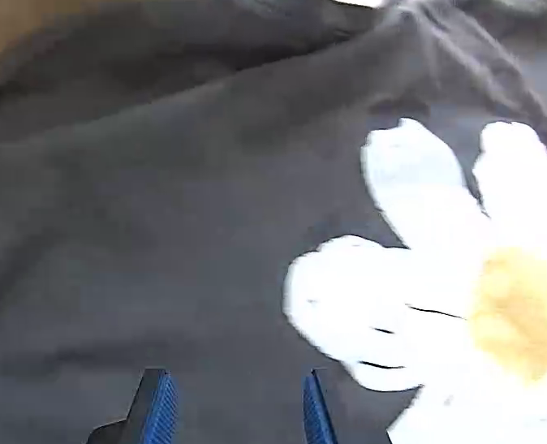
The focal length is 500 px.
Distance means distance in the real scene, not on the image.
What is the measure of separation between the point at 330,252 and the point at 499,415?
8.9 centimetres

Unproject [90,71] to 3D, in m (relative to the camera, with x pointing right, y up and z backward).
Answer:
(-0.078, 0.066, -0.200)

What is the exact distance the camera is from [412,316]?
17.1cm

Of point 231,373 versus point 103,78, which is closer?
point 231,373

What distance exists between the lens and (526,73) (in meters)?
0.25

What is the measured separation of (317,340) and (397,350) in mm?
29

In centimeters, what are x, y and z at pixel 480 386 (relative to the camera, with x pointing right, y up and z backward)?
(7.6, -5.9, -16.4)

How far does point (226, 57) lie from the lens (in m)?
0.22

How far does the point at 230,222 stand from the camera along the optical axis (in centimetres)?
17.6

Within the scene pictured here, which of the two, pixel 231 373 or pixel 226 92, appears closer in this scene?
pixel 231 373

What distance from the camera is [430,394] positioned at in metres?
0.16

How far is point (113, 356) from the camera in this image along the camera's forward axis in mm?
148

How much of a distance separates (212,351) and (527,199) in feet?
0.51

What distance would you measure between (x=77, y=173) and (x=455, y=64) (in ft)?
0.62

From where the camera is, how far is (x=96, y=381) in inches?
5.65

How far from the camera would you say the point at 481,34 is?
0.25 meters

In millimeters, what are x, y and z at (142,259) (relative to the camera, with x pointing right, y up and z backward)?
(-44, -12, -164)

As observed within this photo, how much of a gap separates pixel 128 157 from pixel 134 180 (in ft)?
0.04

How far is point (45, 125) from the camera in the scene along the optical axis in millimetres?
186

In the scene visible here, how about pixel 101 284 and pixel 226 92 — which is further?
pixel 226 92

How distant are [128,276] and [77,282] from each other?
1.8 centimetres
